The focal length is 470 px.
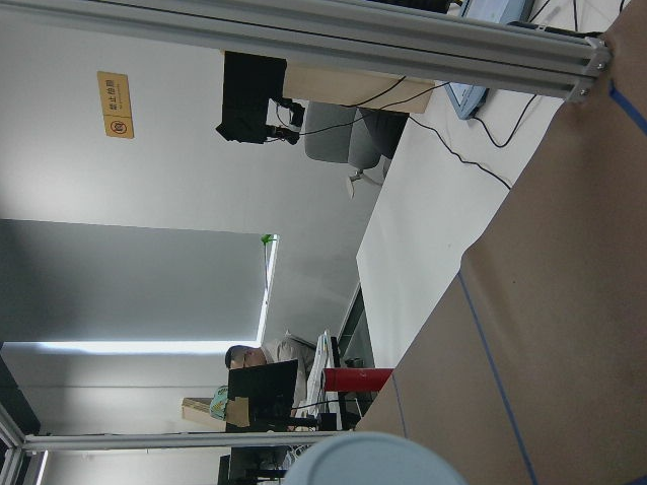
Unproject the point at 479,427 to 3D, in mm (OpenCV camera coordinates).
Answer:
(250, 297, 752)

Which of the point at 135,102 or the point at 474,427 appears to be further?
the point at 135,102

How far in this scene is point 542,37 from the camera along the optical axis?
1.648ft

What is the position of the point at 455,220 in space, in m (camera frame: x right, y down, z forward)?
(0.306, -0.050, 1.082)

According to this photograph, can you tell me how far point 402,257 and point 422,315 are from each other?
219 mm

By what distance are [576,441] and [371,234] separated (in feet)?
3.864

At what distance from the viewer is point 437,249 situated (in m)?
1.169

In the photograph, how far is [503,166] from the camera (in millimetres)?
906

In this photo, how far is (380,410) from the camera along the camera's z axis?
119.9cm

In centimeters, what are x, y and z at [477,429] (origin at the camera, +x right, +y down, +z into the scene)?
(24.8, 30.3, 75.8)

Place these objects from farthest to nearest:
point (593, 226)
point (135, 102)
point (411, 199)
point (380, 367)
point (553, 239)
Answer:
point (135, 102), point (380, 367), point (411, 199), point (553, 239), point (593, 226)

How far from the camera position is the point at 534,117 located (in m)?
0.820

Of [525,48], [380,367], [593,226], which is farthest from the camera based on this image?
[380,367]

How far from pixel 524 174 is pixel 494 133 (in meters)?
0.306

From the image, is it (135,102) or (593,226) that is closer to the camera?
(593,226)

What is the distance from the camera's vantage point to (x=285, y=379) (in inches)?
86.38

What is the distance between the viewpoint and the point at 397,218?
144.8cm

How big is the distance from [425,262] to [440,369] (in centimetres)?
39.1

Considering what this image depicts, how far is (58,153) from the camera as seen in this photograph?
2767mm

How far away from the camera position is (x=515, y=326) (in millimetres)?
673

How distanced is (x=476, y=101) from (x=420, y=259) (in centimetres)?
44.7

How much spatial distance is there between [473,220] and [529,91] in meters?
0.489

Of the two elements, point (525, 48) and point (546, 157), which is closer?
point (525, 48)
